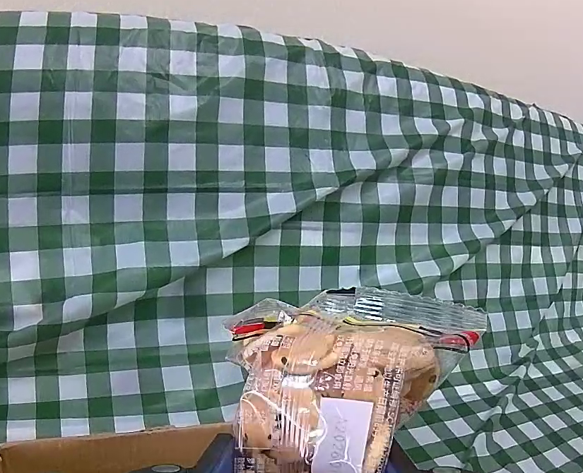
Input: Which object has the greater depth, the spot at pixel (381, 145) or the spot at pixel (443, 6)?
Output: the spot at pixel (443, 6)
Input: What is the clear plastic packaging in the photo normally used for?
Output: Holding food and keeping it fresh
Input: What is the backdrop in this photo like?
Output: It is a wrinkled sheet with a green and white checked pattern, with a plain pale wall above it.
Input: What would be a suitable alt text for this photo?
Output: A clear packet of small tan snacks is held up in front of a green and white checked cloth.
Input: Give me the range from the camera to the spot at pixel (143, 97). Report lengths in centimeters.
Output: roughly 58.4 centimeters
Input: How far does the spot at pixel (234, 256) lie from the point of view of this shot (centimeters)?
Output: roughly 65.0 centimeters
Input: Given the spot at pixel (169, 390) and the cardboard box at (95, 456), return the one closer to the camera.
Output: the cardboard box at (95, 456)
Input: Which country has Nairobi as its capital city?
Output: Kenya
